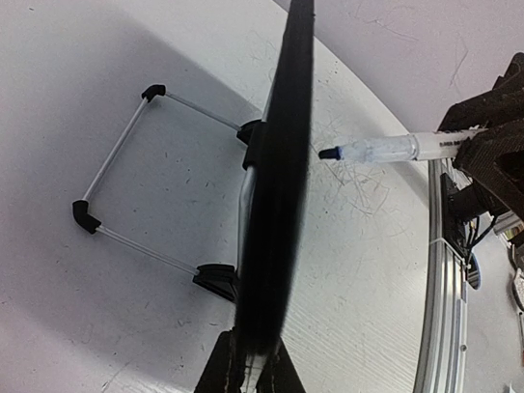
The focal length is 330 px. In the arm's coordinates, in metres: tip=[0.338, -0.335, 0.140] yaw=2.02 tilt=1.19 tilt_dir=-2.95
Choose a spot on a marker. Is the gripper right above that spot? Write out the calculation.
Marker: pixel (422, 146)
Spot straight below the gripper: (140, 364)
Error right in the picture ≈ 0.037 m
Error up in the picture ≈ 0.056 m
Picture right, in the arm's axes = (cos(yaw), sin(yaw)) = (cos(2.02), sin(2.02)) = (-0.434, 0.901)
Picture up, in the arm's axes = (-sin(yaw), cos(yaw)) = (-0.901, -0.434)
Move = error right · picture right + error up · picture up = 0.037 · (-0.434, 0.901) + 0.056 · (-0.901, -0.434) = (-0.067, 0.009) m
New position = tip + move = (0.338, -0.335) + (-0.067, 0.009) = (0.271, -0.326) m
Length of the move = √((-0.067)² + 0.009²) = 0.068 m
Lined up (within 0.02 m)? 0.068 ≥ 0.02, so no
